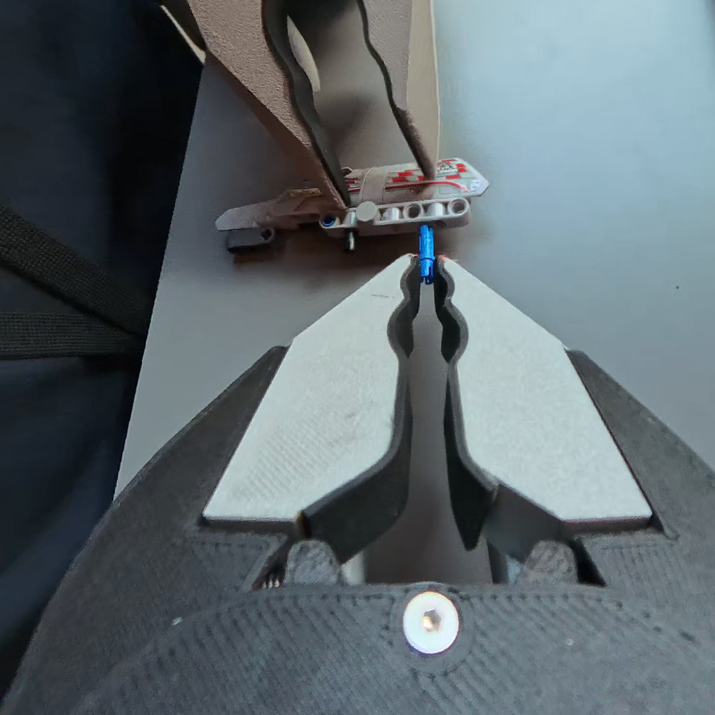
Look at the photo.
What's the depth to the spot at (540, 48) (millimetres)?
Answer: 166 mm
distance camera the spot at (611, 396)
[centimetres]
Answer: 8.0 cm
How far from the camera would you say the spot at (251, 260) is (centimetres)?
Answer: 19.9 cm
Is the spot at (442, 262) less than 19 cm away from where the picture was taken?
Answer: yes
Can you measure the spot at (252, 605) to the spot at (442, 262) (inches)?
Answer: 3.7 in
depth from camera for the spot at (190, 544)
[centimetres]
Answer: 6.8 cm
